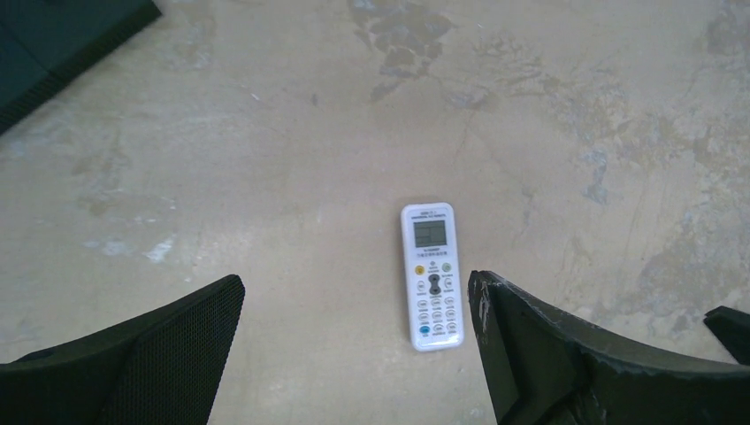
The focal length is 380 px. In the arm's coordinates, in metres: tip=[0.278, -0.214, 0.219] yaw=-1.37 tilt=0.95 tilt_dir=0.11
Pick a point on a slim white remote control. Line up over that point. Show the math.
Slim white remote control: at (428, 223)
Spot straight below the gripper: (341, 265)
Gap right in the image ~ 0.076 m
Gap up in the image ~ 0.038 m
Image right, in the arm's axes = (cos(yaw), sin(yaw)) = (cos(-1.37), sin(-1.37)) = (0.199, -0.980)
Image up, in the arm's axes = (-sin(yaw), cos(yaw)) = (0.980, 0.199)
Move = gap right * image right + gap up * image up = 0.076 * (0.199, -0.980) + 0.038 * (0.980, 0.199) = (0.052, -0.067) m
New position = tip + move = (0.278, -0.214) + (0.052, -0.067) = (0.330, -0.281) m
Distance to move = sqrt(0.052**2 + (-0.067)**2) = 0.085 m
Lined up before moving (within 0.02 m)? 0.085 >= 0.02, so no
